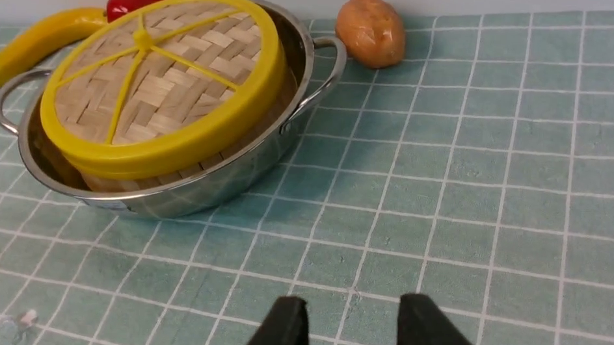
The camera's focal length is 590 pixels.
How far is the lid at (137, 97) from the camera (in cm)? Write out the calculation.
Real span ≈ 21.6 cm
Endpoints: (47, 134), (279, 41)
Span in pixels = √((279 − 47)² + (134 − 41)²) = 250 px
Distance from the camera = focal length × real span / span in pixels = 590 × 21.6 / 250 = 51.0 cm
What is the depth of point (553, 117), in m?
0.51
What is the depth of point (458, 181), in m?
0.49
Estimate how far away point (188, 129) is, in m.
0.47
